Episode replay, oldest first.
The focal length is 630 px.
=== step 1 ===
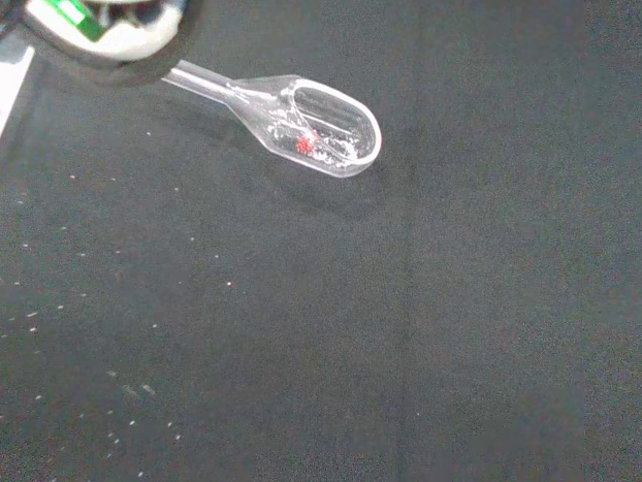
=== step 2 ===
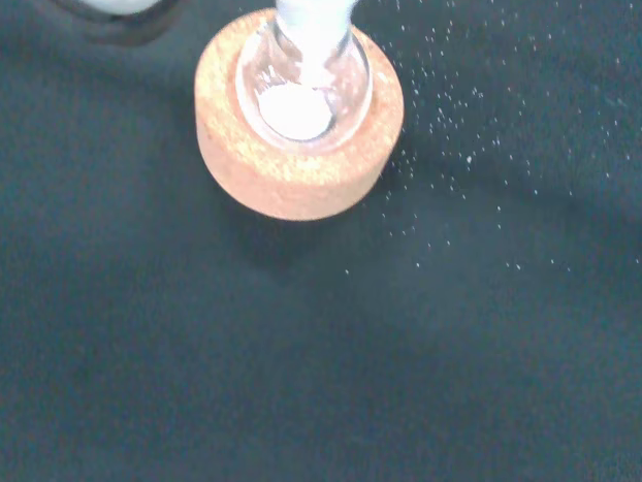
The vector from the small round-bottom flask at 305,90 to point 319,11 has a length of 4.2 centimeters.
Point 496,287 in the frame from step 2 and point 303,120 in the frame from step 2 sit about 10.2 centimeters from each other.
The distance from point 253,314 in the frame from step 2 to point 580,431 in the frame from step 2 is 12.9 centimeters.
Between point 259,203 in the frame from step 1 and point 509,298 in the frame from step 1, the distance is 12.0 centimeters.
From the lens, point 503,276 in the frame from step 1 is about 29.0 centimeters away.
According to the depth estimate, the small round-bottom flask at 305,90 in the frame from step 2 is 22.3 centimeters from the camera.
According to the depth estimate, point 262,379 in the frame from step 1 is 24.7 centimeters from the camera.
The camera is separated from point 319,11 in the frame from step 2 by 18.4 centimeters.
